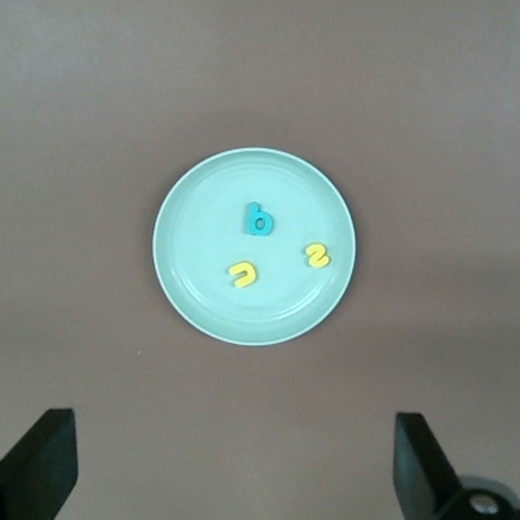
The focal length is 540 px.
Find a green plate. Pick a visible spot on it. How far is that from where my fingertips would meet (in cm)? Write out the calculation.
Where the fingertips would meet: pixel (240, 424), depth ~ 16.4 cm
Green plate: pixel (217, 309), depth ~ 55.9 cm
Forward = object depth - fingertip depth = 55.9 - 16.4 = 39.5 cm
Right of the fingertips ~ -5.0 cm
Down from the fingertips ~ 2.5 cm
Straight-line distance = sqrt(forward**2 + right**2 + down**2) = sqrt(39.5**2 + (-5.0)**2 + 2.5**2) = 39.9 cm
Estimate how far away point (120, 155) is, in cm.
54.1
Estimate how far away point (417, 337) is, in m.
0.57
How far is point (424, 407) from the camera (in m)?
0.59
